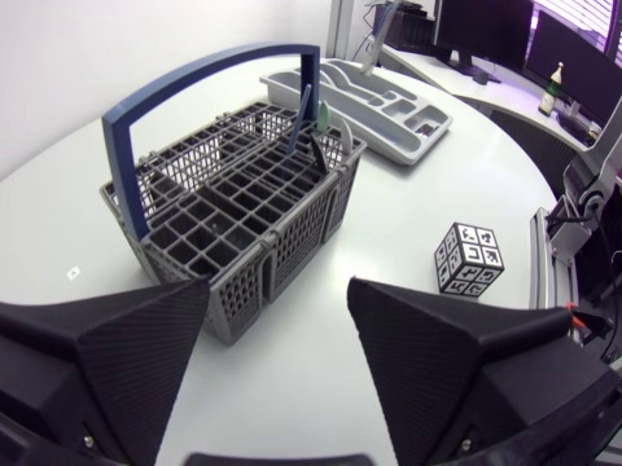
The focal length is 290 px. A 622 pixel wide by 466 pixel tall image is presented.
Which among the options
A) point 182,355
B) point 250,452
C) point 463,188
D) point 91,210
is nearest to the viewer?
point 182,355

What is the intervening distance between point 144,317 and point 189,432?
0.211m

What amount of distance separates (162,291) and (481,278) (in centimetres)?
32.6

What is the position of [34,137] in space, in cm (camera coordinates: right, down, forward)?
(-57.4, -19.0, 38.4)

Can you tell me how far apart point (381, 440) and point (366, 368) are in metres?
0.075

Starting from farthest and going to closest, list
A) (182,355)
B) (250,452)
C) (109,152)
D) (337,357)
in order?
(337,357) > (250,452) > (109,152) > (182,355)

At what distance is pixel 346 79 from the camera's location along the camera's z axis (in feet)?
2.130

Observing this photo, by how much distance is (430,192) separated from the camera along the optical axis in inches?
17.43

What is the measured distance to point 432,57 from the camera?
3.939 ft

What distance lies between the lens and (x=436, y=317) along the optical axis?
56 millimetres

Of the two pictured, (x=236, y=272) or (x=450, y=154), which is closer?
(x=236, y=272)

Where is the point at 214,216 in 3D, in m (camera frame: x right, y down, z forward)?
(-0.067, -0.011, 0.196)

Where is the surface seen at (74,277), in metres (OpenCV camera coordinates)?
(-0.275, 0.060, 0.261)

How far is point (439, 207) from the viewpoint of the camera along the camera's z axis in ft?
1.384

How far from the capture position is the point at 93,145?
16.86 inches

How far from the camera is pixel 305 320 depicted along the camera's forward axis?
0.282 meters

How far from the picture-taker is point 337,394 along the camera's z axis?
237mm

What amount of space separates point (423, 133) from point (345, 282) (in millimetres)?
400

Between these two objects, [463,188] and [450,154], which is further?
[450,154]

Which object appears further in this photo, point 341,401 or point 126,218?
point 341,401

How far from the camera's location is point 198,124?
500 mm

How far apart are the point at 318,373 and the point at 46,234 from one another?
0.397 m

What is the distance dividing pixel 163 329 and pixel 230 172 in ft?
0.600
